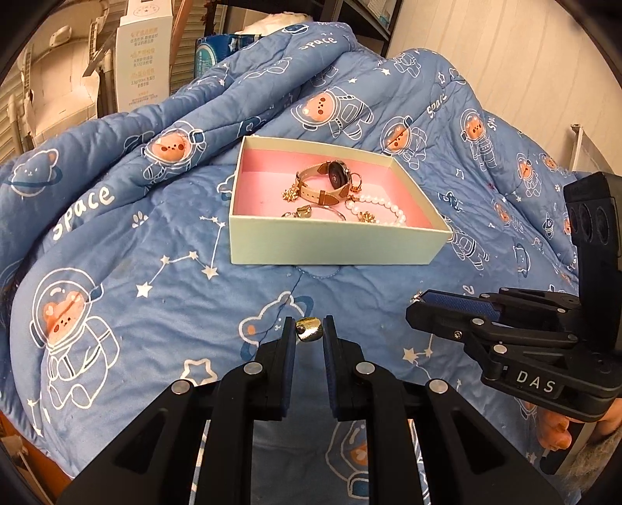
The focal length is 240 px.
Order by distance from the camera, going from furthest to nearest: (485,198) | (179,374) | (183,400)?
(485,198)
(179,374)
(183,400)

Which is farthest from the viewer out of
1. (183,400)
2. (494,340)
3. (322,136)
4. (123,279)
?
(322,136)

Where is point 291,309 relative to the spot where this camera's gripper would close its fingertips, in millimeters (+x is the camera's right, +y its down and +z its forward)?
(-14, 0, 39)

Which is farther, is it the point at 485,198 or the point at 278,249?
the point at 485,198

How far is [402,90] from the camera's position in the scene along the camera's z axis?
0.916 feet

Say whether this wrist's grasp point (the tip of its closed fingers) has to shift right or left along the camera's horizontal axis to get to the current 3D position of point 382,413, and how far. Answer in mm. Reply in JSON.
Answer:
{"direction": "right", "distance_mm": 21}

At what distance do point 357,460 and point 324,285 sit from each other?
134 millimetres

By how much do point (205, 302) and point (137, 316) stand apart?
5.2 cm

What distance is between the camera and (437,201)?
0.335m

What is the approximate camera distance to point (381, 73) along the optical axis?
25.6 cm

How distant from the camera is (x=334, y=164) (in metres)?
0.261

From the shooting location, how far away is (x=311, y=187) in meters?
0.278

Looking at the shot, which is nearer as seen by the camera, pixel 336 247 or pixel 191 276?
pixel 191 276

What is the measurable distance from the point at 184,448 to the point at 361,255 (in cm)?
18.5

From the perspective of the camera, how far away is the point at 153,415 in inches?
1.94

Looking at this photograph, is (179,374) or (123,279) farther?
(123,279)

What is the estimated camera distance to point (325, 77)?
0.316 metres

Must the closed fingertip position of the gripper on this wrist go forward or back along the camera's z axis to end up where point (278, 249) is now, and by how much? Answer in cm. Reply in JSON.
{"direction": "forward", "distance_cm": 4.8}

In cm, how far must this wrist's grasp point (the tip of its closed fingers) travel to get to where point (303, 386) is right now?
4.3

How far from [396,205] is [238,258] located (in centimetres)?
20.2

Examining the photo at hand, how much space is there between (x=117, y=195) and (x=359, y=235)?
0.724 ft

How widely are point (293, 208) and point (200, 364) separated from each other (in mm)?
175

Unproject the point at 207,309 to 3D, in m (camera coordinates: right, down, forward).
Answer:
(-0.070, 0.032, 0.150)

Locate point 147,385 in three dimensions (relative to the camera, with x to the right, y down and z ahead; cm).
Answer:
(-9.6, 7.3, 10.2)

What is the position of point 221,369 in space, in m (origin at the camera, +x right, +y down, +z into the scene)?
(-0.055, 0.066, 0.128)

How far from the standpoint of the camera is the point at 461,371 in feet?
0.511

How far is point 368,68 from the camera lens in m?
0.278
